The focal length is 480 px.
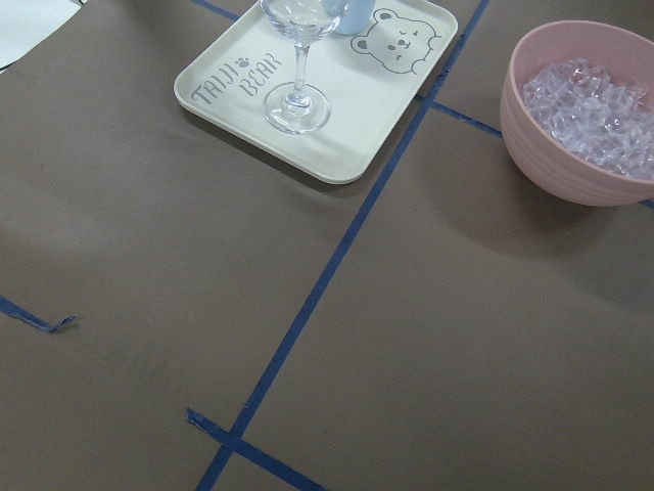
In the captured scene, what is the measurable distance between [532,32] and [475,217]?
186 millimetres

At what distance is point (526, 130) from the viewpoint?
1.356 feet

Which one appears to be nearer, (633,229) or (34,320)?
(34,320)

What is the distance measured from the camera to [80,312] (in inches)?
15.11

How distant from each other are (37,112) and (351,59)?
0.336 meters

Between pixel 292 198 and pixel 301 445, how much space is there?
0.719 ft

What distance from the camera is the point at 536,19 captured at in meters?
0.622

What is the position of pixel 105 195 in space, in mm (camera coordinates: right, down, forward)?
(-203, -48, 435)

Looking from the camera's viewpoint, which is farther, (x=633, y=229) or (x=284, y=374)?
(x=633, y=229)

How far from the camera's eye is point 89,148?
0.457 metres

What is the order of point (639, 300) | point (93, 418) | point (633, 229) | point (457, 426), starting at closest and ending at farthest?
point (93, 418)
point (457, 426)
point (639, 300)
point (633, 229)

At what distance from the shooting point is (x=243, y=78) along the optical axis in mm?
518

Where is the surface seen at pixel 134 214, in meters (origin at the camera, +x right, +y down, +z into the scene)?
(-0.174, -0.031, 0.429)

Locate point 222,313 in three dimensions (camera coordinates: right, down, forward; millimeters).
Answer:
(-88, 54, 395)

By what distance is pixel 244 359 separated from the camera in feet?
1.246

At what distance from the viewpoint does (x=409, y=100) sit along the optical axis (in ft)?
1.674

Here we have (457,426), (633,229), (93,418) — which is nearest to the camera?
(93,418)

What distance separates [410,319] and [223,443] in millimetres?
180

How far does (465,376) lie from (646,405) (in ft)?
0.510

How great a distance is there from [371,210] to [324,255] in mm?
68

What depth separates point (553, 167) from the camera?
414mm

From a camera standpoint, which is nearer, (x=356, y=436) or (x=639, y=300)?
(x=356, y=436)

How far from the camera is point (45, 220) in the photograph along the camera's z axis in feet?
1.371
